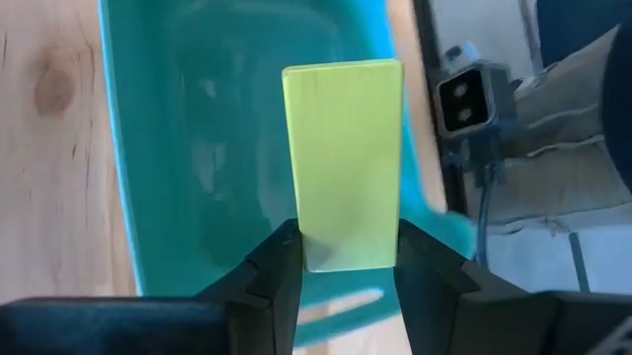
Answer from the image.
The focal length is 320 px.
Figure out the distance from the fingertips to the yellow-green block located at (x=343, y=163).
Looks like 3.3 cm.
